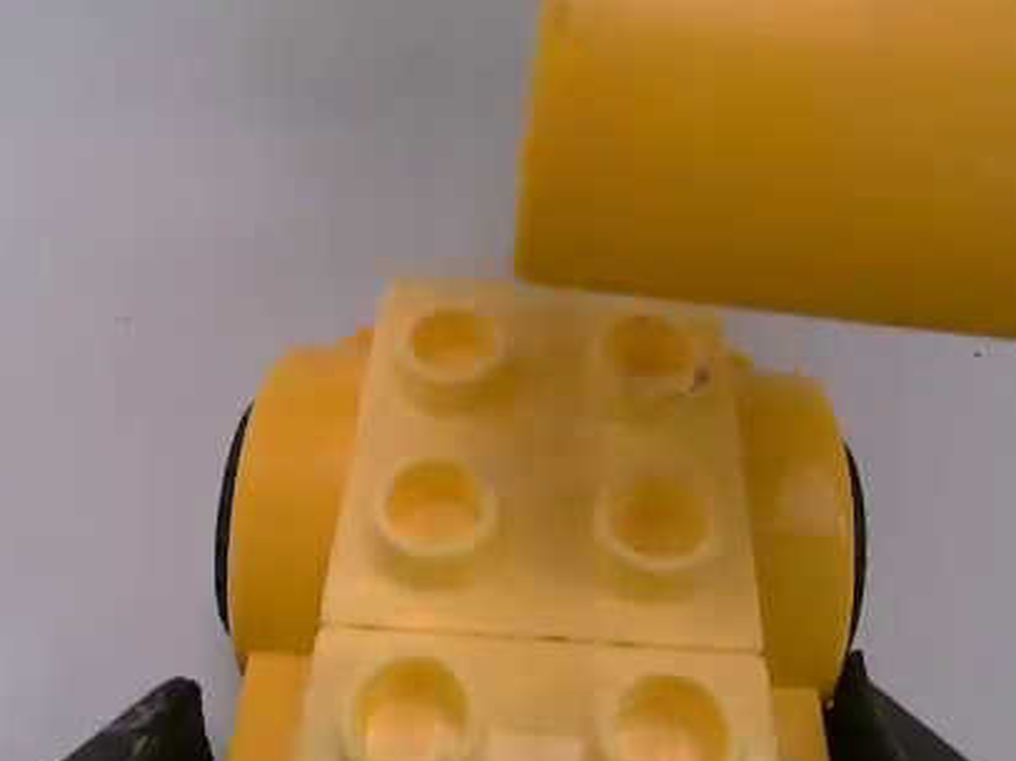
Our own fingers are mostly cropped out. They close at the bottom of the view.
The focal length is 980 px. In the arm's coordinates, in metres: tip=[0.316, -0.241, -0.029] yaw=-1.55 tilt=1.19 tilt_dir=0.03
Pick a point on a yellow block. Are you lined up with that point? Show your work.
Yellow block: pixel (869, 71)
Spot straight below the gripper: (500, 739)
Gap right in the picture ≈ 0.021 m
Gap up in the picture ≈ 0.008 m
Picture right, in the arm's axes = (cos(yaw), sin(yaw)) = (cos(-1.55), sin(-1.55)) = (0.021, -1.000)
Picture up, in the arm's axes = (-sin(yaw), cos(yaw)) = (1.000, 0.021)
Move = gap right × picture right + gap up × picture up = 0.021 × (0.021, -1.000) + 0.008 × (1.000, 0.021) = (0.008, -0.021) m
New position = tip + move = (0.316, -0.241) + (0.008, -0.021) = (0.324, -0.262) m
Distance to move = √(0.008² + (-0.021)²) = 0.022 m
Lined up (within 0.02 m)? 0.022 ≥ 0.02, so no
